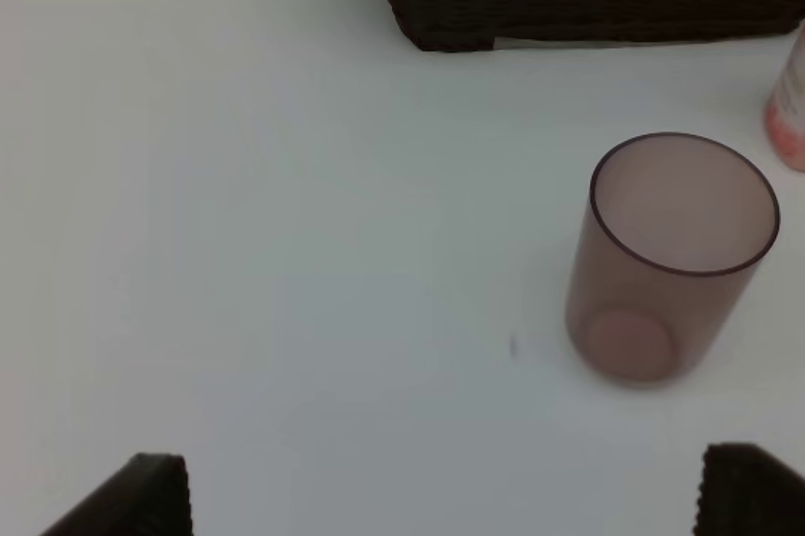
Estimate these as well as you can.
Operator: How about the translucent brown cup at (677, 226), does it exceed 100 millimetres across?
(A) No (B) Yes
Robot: (A) No
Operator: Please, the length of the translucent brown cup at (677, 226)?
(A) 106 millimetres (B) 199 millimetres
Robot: (A) 106 millimetres
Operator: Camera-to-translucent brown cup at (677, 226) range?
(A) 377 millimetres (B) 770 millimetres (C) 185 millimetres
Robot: (A) 377 millimetres
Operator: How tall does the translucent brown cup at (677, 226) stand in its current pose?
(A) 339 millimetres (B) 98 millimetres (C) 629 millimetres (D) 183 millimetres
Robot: (B) 98 millimetres
